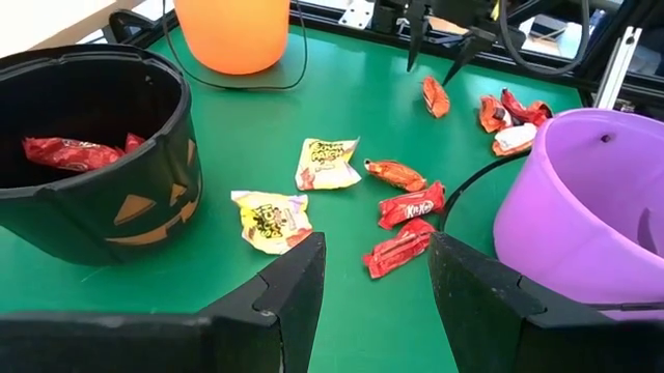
(1) What is the 3D position of the red candy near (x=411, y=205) relative to the camera, given as x, y, z in mm with axes x right, y down, z forward?
Solution: (81, 17, 357)
